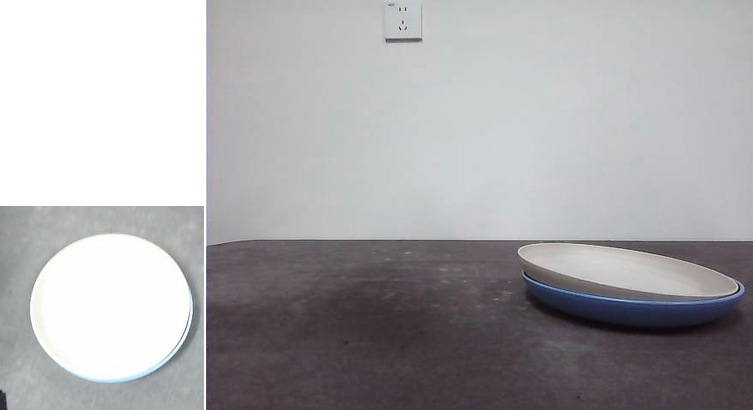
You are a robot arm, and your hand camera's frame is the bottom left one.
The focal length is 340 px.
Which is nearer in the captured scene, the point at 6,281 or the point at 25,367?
the point at 25,367

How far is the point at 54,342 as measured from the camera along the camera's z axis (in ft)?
1.424

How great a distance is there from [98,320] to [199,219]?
8.81 inches

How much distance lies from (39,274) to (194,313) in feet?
0.732

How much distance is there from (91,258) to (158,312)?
127 millimetres

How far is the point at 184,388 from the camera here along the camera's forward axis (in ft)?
1.292

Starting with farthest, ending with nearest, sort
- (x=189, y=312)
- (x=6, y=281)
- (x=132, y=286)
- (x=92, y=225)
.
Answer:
(x=92, y=225)
(x=6, y=281)
(x=132, y=286)
(x=189, y=312)

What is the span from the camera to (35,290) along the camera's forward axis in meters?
0.478

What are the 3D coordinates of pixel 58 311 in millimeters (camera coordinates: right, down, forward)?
(-60, 5, 462)

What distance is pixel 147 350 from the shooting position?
1.365 ft

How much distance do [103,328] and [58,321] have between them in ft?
0.201

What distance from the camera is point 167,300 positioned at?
446 millimetres

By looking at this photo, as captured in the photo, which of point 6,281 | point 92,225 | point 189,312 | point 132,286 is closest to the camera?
point 189,312

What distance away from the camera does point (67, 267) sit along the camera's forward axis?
0.489 m

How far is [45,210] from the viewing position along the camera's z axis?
0.571 m

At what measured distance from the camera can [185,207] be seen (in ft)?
1.740

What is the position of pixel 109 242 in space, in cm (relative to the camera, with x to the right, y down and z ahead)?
(1.2, -9.5, 49.9)

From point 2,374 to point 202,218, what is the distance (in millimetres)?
365

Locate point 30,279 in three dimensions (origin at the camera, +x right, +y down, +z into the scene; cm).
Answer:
(-10.5, -4.2, 50.5)

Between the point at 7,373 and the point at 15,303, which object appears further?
the point at 15,303

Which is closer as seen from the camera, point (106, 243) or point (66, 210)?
point (106, 243)

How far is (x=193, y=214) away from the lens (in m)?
0.521
